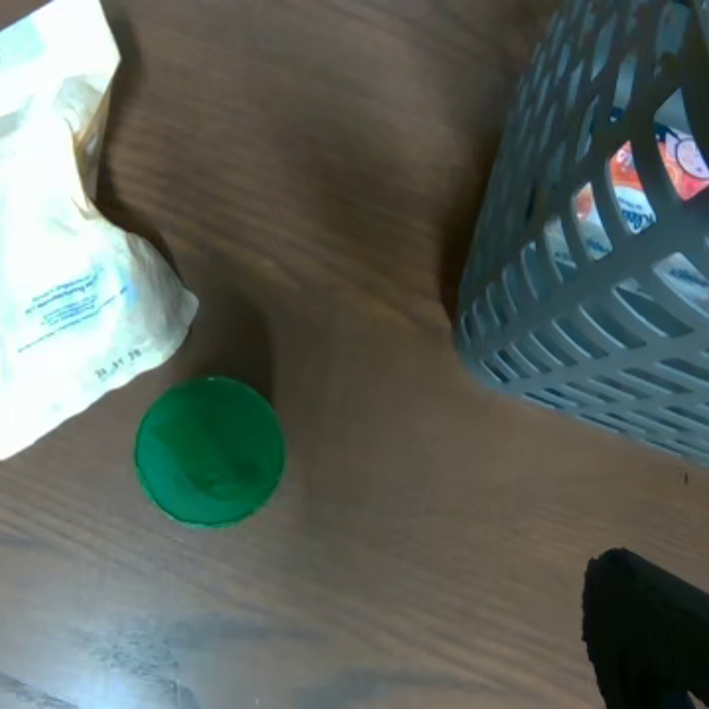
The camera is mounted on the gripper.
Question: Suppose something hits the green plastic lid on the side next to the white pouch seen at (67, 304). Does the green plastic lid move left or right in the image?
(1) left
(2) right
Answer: (2) right

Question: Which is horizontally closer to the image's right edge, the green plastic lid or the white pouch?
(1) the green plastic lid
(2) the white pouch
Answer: (1) the green plastic lid

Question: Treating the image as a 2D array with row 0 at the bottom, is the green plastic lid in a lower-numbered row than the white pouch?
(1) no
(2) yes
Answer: (2) yes

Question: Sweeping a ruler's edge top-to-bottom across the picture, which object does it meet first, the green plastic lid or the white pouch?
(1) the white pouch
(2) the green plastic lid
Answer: (1) the white pouch

